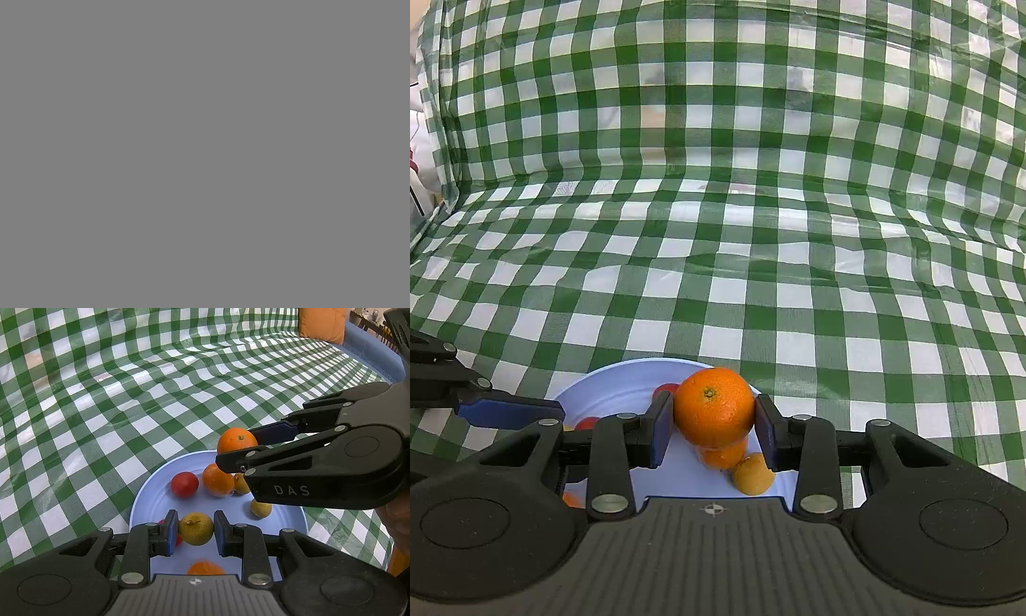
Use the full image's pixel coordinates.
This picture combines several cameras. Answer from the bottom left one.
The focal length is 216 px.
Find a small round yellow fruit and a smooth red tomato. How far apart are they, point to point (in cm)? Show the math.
Small round yellow fruit: at (196, 528), depth ≈ 13.6 cm
Smooth red tomato: at (185, 484), depth ≈ 24.9 cm
Offset across the image ≈ 2.2 cm
Depth offset = 24.9 − 13.6 = 11.3 cm
Total distance = √(offset across the image² + depth offset²) = √(2.2² + 11.3²) = 11.5 cm
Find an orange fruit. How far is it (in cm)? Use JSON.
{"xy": [203, 568], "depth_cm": 18.4}
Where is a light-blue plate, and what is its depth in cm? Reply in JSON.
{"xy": [148, 490], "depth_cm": 23.9}
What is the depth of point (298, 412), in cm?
16.6
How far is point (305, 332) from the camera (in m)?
0.798
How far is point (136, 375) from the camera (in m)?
0.396
